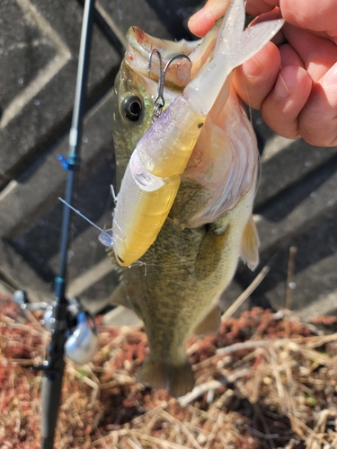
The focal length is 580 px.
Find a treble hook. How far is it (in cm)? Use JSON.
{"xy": [162, 80], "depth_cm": 37.3}
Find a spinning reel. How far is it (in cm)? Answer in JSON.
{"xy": [74, 326], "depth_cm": 61.7}
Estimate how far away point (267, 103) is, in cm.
45.1
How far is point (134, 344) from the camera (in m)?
0.822
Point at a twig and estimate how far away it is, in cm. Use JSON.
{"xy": [211, 386], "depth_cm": 75.7}
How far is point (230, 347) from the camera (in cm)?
78.3
